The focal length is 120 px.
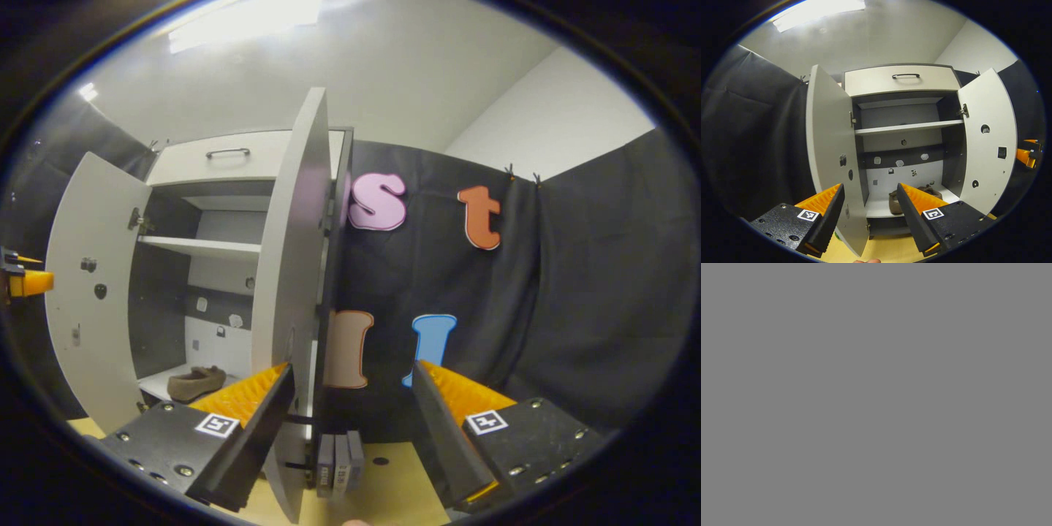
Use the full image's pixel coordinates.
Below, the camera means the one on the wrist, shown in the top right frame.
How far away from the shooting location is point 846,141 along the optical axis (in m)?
0.337

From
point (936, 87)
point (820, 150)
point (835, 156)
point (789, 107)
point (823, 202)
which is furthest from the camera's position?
point (789, 107)

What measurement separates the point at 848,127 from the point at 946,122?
0.384m

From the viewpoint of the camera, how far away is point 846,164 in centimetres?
31.2

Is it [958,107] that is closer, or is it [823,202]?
[823,202]

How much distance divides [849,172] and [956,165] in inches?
20.19

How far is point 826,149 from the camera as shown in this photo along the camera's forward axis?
21.7 cm

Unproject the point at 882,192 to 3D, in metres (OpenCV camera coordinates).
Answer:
(0.043, 0.436, 0.638)

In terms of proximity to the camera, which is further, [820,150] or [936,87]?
[936,87]

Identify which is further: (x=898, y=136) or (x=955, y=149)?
(x=898, y=136)

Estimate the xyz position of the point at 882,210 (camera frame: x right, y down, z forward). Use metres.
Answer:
(0.034, 0.432, 0.442)

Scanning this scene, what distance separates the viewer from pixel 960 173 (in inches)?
16.67

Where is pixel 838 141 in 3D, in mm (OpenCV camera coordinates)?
(-95, 30, 282)

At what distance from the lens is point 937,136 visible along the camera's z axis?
65.6cm

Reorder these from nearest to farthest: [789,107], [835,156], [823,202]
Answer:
[823,202] < [835,156] < [789,107]

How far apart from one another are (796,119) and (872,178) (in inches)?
24.41

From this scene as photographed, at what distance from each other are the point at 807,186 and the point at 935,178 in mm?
787

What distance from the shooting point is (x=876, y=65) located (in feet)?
1.360

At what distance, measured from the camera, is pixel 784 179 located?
0.396 metres

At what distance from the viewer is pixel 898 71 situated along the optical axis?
1.333 ft

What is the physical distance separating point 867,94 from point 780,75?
61.1 cm

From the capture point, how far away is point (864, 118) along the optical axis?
671 mm

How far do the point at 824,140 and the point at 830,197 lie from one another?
0.142 m
